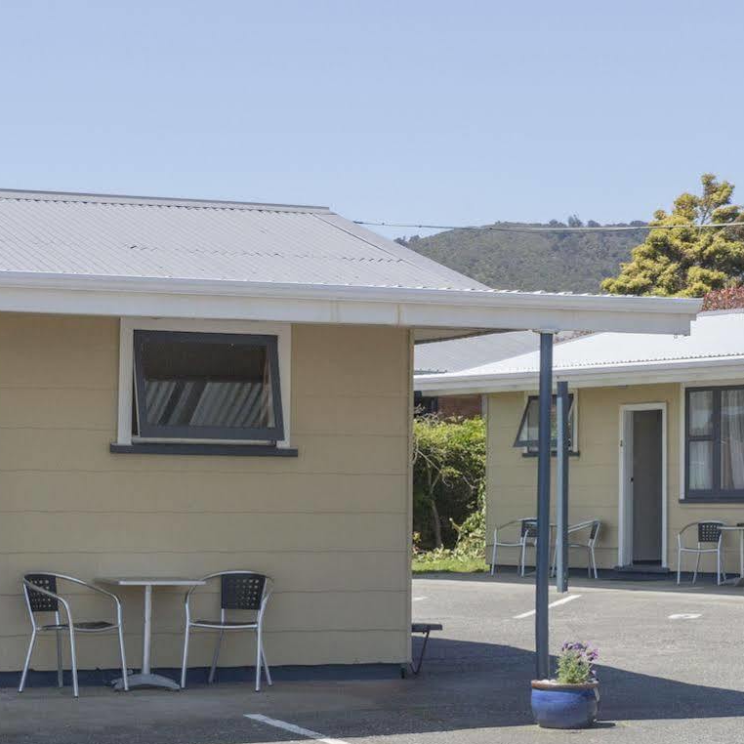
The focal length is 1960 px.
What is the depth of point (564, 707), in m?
10.797
